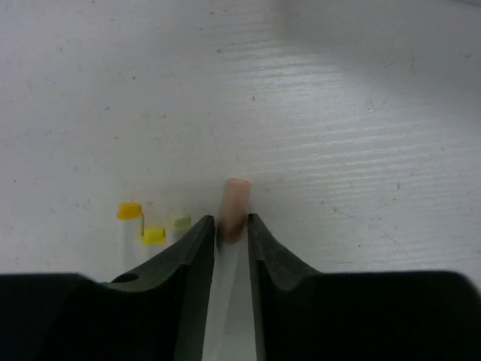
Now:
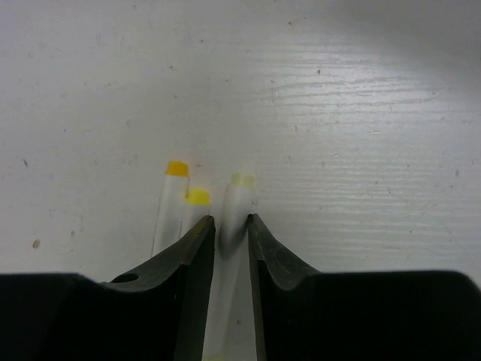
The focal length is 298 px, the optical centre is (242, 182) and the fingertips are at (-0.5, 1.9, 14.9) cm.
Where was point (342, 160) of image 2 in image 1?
[288, 183]
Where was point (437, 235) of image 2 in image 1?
[385, 247]
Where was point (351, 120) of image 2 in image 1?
[292, 144]
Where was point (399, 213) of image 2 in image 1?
[346, 230]
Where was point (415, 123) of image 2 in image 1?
[353, 142]
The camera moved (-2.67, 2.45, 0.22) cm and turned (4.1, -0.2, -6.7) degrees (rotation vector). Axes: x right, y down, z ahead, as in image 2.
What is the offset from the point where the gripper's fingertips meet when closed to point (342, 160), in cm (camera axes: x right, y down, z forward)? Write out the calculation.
Same point in image 1: (288, 183)
Lens distortion: small
Without the rotation = (288, 183) rotated by (-4.1, 0.2, 6.7) degrees = (288, 210)
Shift in x = 288 − 342 = -54 px
Pixels from centre = 288 − 242 = 46 px
Depth = (focal length × move right − pixels from centre × move ahead) / shift = (298 × (-2.67) − 46 × 0.22) / (-54) = (-795.66 − 10.12) / (-54) = -805.78 / (-54) = 14.9 cm
Right of the camera = (x − centre x) × depth / focal length = (342 − 242) × 14.9 / 298 = 5.0 cm
Down from the camera = (y − centre y) × depth / focal length = (160 − 182) × 14.9 / 298 = -1.1 cm
From the fingertips = (right, down, depth) − fingertips = (5.0, -1.1, 14.9) − (-0.5, 1.9, 14.9) = (5.5, -3.0, 0.0) cm
Would closing now pinch that exact spot? no
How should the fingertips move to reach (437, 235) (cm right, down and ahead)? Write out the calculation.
Same point in image 1: (385, 247)
Lens distortion: small
Without the rotation = (385, 247) rotated by (-4.1, 0.2, 6.7) degrees = (379, 287)
Shift in x = 379 − 437 = -58 px
Pixels from centre = 379 − 242 = 137 px
Depth = (focal length × move right − pixels from centre × move ahead) / shift = (298 × (-2.67) − 137 × 0.22) / (-58) = (-795.66 − 30.14) / (-58) = -825.8 / (-58) = 14.2 cm
Right of the camera = (x − centre x) × depth / focal length = (437 − 242) × 14.2 / 298 = 9.3 cm
Down from the camera = (y − centre y) × depth / focal length = (235 − 182) × 14.2 / 298 = 2.5 cm
From the fingertips = (right, down, depth) − fingertips = (9.3, 2.5, 14.2) − (-0.5, 1.9, 14.9) = (9.8, 0.6, -0.7) cm
Would closing now pinch that exact spot? no
